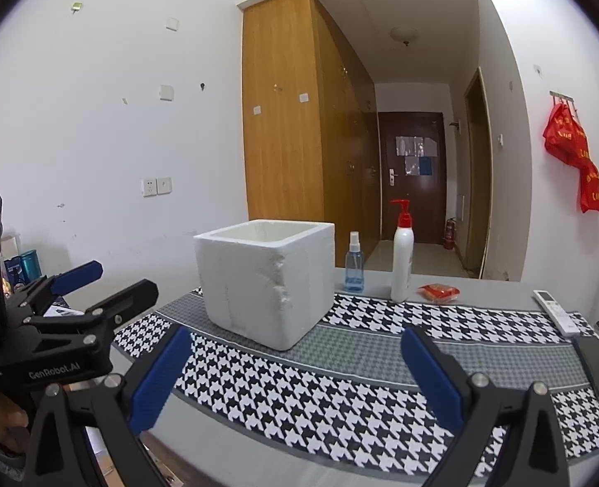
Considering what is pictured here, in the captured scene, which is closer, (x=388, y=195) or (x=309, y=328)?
(x=309, y=328)

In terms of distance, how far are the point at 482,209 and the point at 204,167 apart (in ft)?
8.789

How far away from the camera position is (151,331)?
38.8cm

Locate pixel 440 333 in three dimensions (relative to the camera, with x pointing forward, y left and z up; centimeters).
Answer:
(35.1, -23.1, -14.4)

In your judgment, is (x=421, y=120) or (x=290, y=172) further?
(x=421, y=120)

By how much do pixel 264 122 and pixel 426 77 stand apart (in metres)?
2.942

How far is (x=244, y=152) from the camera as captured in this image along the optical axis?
173.0 centimetres

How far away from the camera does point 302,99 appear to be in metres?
1.447

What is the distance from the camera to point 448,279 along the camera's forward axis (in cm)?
54.5

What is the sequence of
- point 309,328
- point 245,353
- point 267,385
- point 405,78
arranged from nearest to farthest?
point 267,385
point 245,353
point 309,328
point 405,78

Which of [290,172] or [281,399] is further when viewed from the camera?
[290,172]

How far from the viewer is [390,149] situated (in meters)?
3.557

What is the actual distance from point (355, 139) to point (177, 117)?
65.37 inches

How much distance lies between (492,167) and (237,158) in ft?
6.594

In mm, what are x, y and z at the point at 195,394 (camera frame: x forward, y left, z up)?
(256, 130, -187)

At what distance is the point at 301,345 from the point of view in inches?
14.15

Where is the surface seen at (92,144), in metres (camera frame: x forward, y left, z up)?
(0.769, 0.896, 0.443)

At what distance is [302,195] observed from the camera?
5.335ft

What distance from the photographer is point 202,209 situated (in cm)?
143.5

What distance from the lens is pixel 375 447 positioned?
0.583ft

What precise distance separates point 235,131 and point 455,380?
183.0 cm

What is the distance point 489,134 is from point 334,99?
1348mm

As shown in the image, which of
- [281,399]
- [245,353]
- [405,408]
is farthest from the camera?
[245,353]
